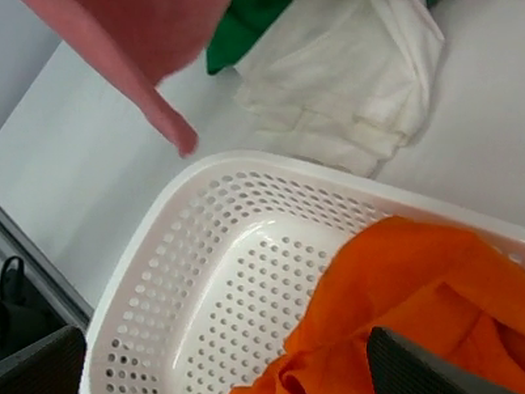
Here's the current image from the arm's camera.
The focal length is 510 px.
Q1. Where is the basket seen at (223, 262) left-right relative to the gripper fingers, and how far? Answer in inches.
A1. left: 0.2 inches

Q2. How much reach is still needed along the approach axis to get level with the basket? Answer in inches.
A2. 8.2 inches

